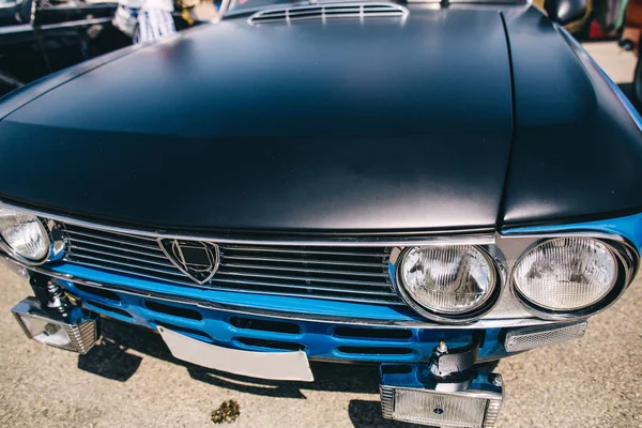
Distance from camera: which is greater, the headlight chrome ring near (568, 277) or the white license plate holder?
The white license plate holder, I'd say.
Please tell me the depth of the grille slat near (243, 266) as seen from the camera.
The grille slat near (243, 266) sits about 119 centimeters away.
Which lies at the greater depth: the rectangular fog light near (57, 326) or the chrome emblem badge near (193, 258)?
The more distant is the rectangular fog light.
